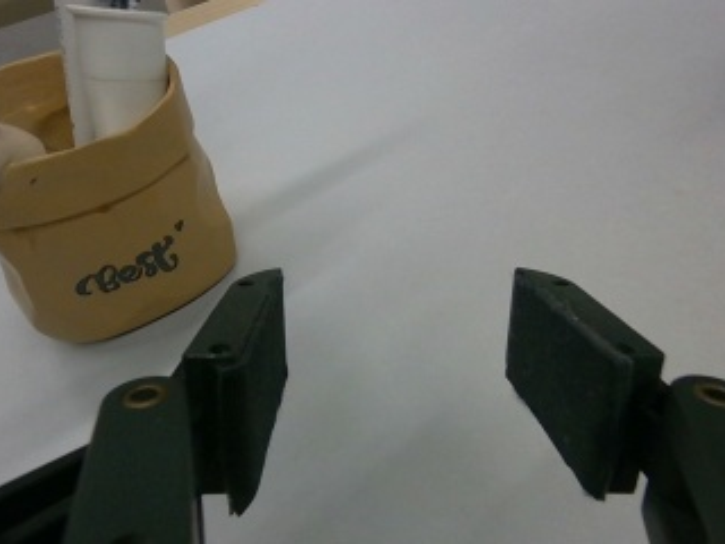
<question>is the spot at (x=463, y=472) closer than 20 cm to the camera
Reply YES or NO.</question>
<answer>YES.</answer>
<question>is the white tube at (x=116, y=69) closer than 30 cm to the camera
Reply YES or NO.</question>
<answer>YES.</answer>
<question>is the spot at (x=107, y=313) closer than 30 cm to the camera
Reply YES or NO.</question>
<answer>YES.</answer>
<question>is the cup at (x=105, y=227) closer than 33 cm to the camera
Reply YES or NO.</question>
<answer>YES.</answer>
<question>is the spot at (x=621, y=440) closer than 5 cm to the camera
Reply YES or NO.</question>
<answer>NO.</answer>
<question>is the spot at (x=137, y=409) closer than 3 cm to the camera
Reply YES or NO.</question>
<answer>NO.</answer>
